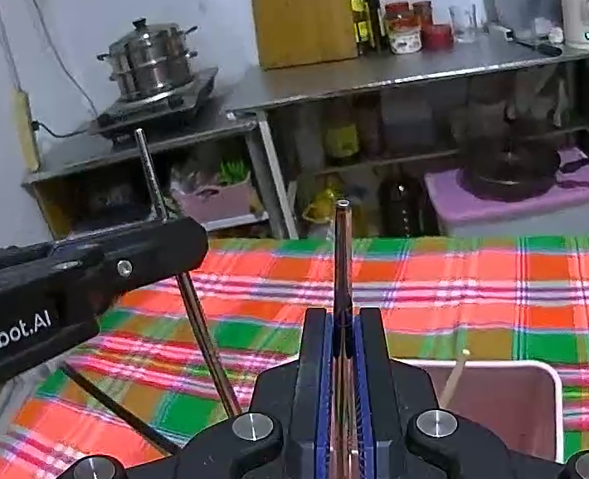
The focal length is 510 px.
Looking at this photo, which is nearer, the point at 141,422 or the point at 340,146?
the point at 141,422

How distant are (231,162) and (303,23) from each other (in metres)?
0.527

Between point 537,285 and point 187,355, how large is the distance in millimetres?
366

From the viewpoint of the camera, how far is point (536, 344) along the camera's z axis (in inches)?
15.68

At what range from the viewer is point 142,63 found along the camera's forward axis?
1.349 m

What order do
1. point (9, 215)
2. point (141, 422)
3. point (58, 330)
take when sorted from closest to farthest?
point (58, 330)
point (141, 422)
point (9, 215)

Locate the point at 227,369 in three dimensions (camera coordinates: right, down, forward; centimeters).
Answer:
(-6.4, 12.3, 47.5)

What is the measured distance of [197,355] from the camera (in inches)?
19.80

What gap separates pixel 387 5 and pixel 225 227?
2.844ft

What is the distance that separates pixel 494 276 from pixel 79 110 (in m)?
1.621

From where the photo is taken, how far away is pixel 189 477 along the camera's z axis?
71mm

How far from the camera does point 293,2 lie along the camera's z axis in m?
1.496

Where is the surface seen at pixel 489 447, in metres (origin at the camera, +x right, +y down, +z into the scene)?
(0.031, 0.034, 0.073)

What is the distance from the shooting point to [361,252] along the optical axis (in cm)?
62.3

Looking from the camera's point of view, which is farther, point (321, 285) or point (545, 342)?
point (321, 285)

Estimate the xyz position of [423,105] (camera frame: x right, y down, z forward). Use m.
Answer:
(0.412, -0.430, 1.565)

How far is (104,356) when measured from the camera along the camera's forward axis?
0.534m

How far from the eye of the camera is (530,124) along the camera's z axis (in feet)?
4.864

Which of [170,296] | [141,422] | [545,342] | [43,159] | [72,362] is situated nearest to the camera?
[545,342]

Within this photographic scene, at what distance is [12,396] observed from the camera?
1.363 metres

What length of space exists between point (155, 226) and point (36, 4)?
5.530 ft

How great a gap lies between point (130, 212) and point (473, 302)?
4.073 ft

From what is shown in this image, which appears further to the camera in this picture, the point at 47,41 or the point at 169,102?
the point at 47,41
